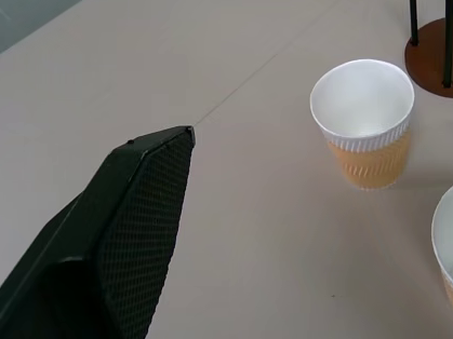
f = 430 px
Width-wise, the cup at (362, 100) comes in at 0.064 m.
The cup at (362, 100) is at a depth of 0.329 m.
